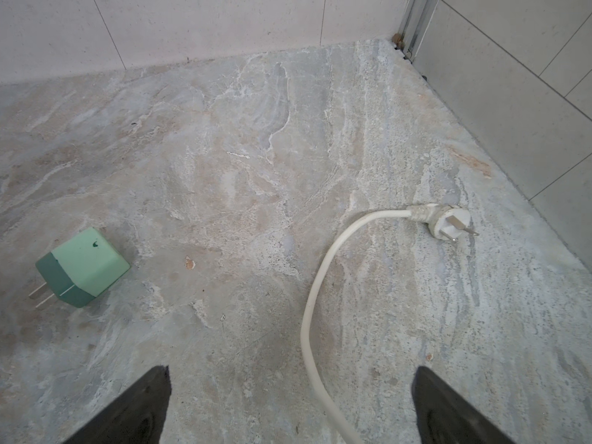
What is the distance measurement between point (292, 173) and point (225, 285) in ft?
0.43

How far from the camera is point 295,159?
282mm

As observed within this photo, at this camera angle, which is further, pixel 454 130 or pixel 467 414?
pixel 454 130

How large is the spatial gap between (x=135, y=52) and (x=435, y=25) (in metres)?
0.46

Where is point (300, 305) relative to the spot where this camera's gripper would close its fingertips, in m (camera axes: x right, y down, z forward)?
(0.008, 0.008, 0.108)

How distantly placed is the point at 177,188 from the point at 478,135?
420 millimetres

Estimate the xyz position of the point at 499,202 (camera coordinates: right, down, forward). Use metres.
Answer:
(0.209, -0.018, 0.269)

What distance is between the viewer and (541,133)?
0.32 metres

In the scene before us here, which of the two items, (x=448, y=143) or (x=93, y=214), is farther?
(x=448, y=143)

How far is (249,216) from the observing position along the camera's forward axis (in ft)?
0.79

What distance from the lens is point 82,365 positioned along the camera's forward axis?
0.541ft

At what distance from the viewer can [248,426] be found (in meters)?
0.15

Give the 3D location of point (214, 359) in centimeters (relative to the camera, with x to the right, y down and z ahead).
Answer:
(-6.0, 9.4, 17.4)

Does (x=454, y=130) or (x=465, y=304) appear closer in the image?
(x=465, y=304)

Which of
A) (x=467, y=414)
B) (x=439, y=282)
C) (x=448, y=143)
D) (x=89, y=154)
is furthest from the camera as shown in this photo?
(x=448, y=143)

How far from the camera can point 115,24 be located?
342 mm

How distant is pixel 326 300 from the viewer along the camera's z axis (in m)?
0.20

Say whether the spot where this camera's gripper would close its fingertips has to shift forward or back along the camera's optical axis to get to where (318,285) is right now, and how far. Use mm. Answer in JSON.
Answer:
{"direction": "forward", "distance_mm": 112}

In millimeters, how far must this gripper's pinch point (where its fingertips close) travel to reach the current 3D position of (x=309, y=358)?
70

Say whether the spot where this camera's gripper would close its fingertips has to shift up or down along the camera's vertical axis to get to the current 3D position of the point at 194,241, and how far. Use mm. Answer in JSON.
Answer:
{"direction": "up", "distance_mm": 39}

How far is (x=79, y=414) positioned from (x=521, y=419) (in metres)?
0.30

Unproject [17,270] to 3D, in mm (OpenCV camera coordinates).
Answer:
(-236, 37, 196)

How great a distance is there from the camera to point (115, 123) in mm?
295

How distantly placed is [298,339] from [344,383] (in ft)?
0.14

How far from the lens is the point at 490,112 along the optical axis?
1.206 ft

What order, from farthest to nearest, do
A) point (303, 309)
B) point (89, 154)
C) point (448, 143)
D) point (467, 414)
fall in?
point (448, 143) > point (89, 154) > point (303, 309) > point (467, 414)

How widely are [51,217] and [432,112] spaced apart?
440 millimetres
